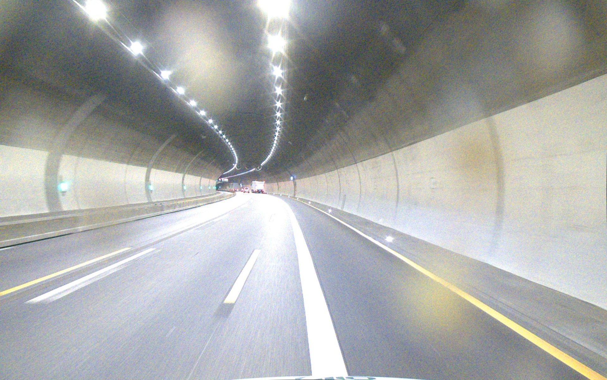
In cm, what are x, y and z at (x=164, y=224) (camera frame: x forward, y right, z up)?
(2141, -604, -152)

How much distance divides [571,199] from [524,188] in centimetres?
166

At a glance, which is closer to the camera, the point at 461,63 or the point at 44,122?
the point at 461,63

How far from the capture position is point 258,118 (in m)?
48.8

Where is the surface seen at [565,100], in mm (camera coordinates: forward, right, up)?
(7896, 3975, 1266)

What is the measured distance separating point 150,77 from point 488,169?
21.9m

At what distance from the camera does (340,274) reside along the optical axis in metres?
9.48

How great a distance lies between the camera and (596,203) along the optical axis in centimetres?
743

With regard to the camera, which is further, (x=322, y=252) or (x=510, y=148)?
(x=322, y=252)

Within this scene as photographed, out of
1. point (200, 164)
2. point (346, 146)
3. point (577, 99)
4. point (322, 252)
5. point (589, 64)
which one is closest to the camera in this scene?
point (589, 64)

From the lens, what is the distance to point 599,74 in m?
6.95

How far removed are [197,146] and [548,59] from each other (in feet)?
180

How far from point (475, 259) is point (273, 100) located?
26636 millimetres

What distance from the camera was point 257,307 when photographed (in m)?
6.79

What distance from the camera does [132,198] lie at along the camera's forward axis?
1620 inches

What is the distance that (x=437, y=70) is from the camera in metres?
12.2

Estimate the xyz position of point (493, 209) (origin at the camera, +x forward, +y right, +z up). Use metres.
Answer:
(11.19, 4.06, -0.47)

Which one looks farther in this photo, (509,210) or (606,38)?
(509,210)

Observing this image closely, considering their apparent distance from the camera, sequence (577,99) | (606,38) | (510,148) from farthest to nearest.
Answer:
1. (510,148)
2. (577,99)
3. (606,38)

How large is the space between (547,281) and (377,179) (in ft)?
55.7

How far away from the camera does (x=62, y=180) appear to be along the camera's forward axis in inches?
1112

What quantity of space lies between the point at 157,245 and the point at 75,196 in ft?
61.6

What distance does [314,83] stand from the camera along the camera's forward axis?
24903 millimetres
